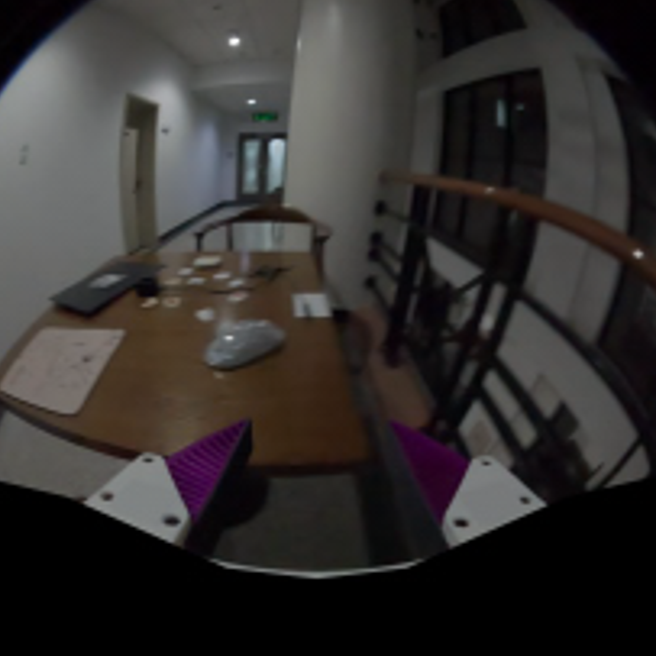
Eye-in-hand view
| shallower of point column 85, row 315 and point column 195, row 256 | Point column 85, row 315. |
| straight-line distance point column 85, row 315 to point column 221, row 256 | 41.6 cm. |
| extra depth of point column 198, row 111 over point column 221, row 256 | 269.1 cm. |
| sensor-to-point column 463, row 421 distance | 67.8 cm. |
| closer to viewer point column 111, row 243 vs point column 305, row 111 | Point column 305, row 111. |
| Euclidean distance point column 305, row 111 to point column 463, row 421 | 174.2 cm. |
